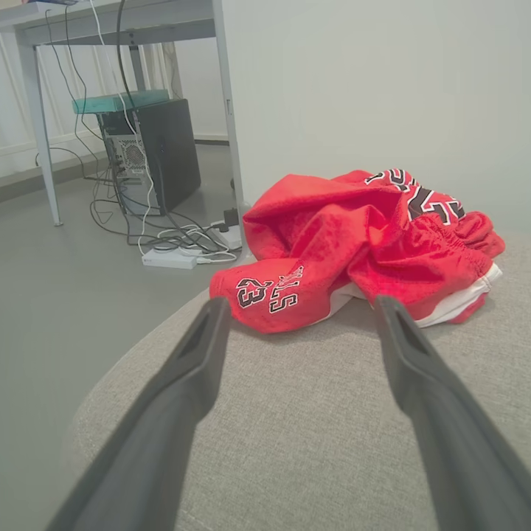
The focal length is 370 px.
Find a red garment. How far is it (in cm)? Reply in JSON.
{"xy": [363, 229], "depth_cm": 27.4}
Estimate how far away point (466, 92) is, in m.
0.68
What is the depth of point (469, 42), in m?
0.64
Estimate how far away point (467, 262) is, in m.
0.27
